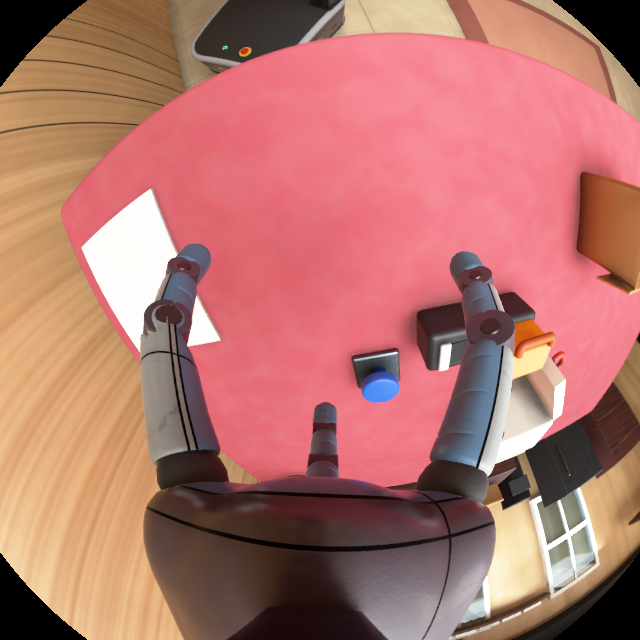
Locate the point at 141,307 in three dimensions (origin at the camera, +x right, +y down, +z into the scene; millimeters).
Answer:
(-279, -20, 299)

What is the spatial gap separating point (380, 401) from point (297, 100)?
376 mm

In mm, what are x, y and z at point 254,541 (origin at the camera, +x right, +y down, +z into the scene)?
(-8, 27, 19)

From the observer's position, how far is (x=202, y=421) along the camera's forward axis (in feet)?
0.170

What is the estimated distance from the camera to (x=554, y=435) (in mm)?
1261

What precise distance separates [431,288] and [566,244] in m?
0.251

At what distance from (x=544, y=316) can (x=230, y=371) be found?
0.542m

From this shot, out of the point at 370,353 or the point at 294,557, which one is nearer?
the point at 294,557

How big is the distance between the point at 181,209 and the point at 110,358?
0.423 m

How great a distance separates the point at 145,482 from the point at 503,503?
7.260 ft

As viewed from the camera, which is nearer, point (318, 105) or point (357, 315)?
point (318, 105)

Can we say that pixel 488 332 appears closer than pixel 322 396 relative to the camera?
Yes

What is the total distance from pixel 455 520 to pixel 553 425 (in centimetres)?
103.0

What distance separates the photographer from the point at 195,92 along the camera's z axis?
14.6 cm

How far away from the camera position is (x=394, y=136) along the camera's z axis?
0.581 ft

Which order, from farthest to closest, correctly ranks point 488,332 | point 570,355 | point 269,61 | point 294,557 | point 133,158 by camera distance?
point 570,355
point 133,158
point 269,61
point 488,332
point 294,557

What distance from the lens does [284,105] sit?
164mm

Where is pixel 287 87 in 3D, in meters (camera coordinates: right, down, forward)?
(-0.032, -0.227, 0.152)

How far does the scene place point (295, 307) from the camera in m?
0.293

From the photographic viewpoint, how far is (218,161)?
0.645ft

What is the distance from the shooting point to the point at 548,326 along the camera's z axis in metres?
0.286

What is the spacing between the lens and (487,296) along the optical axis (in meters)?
0.074

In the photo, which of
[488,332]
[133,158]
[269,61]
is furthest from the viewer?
[133,158]
